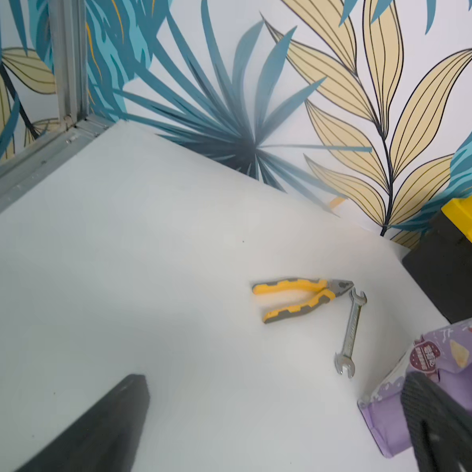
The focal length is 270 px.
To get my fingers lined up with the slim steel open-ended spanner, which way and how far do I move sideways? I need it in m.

0.109 m right

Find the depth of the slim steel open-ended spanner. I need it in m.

0.382 m

